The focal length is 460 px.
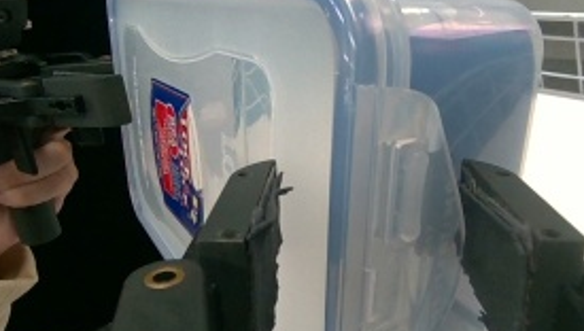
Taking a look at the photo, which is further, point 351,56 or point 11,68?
point 11,68

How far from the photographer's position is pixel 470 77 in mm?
92

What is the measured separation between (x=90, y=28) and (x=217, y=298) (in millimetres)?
1113

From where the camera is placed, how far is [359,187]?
78mm

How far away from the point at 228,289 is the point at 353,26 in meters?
0.046

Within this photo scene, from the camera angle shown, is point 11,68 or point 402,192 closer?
point 402,192

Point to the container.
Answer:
(245,77)

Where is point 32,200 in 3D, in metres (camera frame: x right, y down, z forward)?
(-0.164, 0.022, 0.305)

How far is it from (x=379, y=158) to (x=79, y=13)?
1107mm

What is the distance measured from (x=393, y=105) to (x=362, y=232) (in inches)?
0.90

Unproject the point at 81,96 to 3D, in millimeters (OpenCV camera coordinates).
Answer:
(-95, -31, 218)

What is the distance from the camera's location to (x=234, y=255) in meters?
0.071

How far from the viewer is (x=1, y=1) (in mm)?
270

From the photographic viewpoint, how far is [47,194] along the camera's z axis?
1.024 feet

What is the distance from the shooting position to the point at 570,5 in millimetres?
1541

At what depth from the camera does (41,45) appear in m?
1.010

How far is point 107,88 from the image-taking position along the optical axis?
0.708 ft

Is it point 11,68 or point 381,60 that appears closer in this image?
point 381,60
